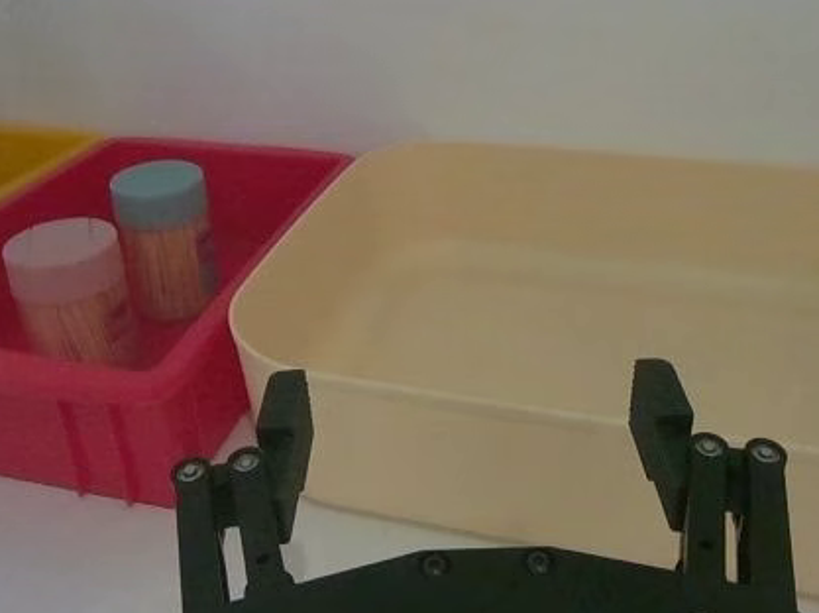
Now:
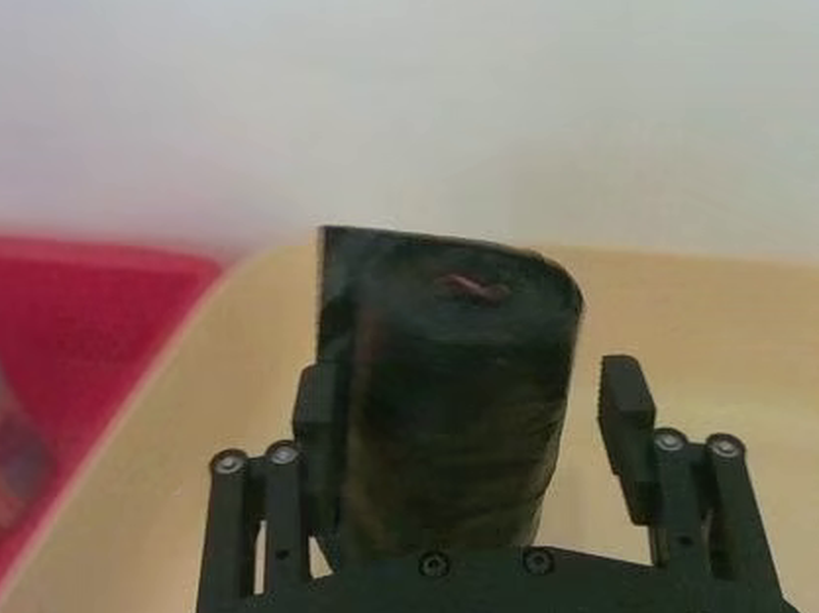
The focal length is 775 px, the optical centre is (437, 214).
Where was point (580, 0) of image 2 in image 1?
out of view
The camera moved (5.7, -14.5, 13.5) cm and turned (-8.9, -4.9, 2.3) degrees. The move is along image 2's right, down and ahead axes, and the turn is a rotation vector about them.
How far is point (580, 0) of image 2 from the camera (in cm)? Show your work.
Match in image 1: out of view, so can't triangulate
Depth by eye: about 26.5 cm
